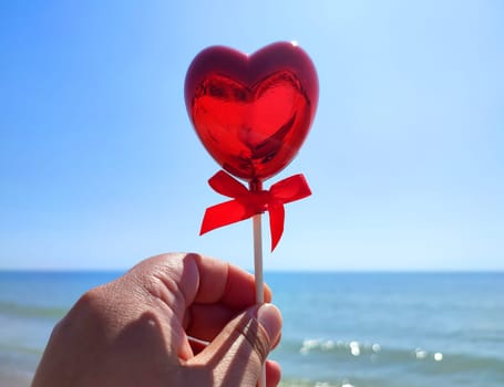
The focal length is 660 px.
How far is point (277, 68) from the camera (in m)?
0.294
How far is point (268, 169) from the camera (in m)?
0.315
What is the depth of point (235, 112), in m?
0.297
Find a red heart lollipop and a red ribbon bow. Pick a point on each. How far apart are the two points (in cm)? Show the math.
Red heart lollipop: at (252, 106), depth ≈ 29.6 cm
Red ribbon bow: at (253, 202), depth ≈ 31.0 cm
Difference in the image plane ≈ 4.4 cm
Depth difference = 31.0 - 29.6 = 1.4 cm
Total distance = √(difference in the image plane² + depth difference²) = √(4.4² + 1.4²) = 4.6 cm
